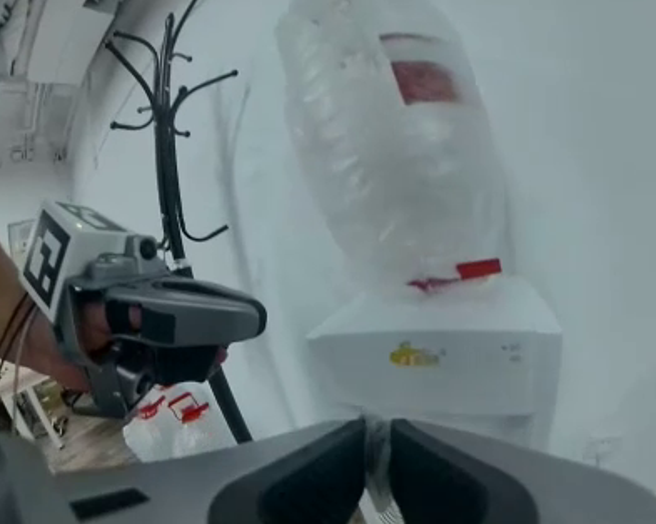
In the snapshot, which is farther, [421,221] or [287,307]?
[287,307]

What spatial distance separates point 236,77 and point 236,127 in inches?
7.08

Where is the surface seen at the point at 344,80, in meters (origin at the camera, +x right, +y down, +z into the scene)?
(0.013, -0.215, 0.271)

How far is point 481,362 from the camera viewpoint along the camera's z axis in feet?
0.68

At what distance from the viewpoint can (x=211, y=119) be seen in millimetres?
827

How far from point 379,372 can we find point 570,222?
0.43 m

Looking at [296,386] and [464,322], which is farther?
[296,386]

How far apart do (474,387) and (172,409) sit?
40.19 inches

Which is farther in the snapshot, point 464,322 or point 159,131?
point 159,131

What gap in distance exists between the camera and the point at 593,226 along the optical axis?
0.31 meters

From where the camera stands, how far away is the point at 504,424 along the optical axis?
20.9 cm

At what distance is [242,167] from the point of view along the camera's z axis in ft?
2.48

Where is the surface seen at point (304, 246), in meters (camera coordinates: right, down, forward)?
(-0.061, -0.041, 0.660)

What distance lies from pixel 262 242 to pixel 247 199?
143 mm

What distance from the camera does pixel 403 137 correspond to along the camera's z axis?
0.838ft

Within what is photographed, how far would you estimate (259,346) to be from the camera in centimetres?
81.2

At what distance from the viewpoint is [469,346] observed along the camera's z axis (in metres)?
0.21
